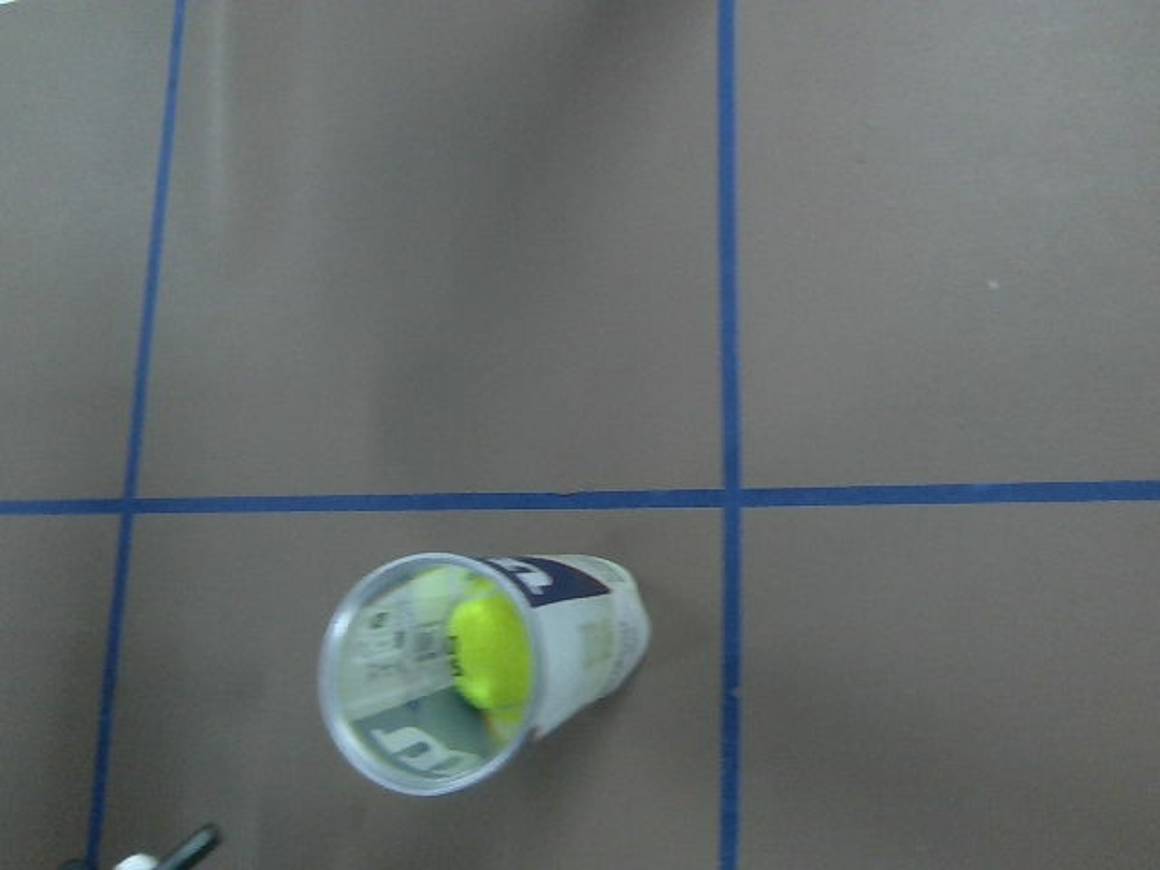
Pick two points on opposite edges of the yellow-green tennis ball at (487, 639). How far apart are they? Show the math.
Physical size ~ 4.6 cm
Endpoints: (478, 594), (501, 708)
Size in the image = sqrt((501 - 478)**2 + (708 - 594)**2) = 116 px
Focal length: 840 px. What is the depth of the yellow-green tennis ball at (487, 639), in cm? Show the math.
Distance = focal length * physical size / size in the image = 840 * 4.6 / 116 = 33.3 cm
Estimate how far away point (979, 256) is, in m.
0.445
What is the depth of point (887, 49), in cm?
47.4
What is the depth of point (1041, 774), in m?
0.404
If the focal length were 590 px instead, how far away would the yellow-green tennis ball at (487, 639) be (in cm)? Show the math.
Distance = focal length * physical size / size in the image = 590 * 4.6 / 116 = 23.4 cm
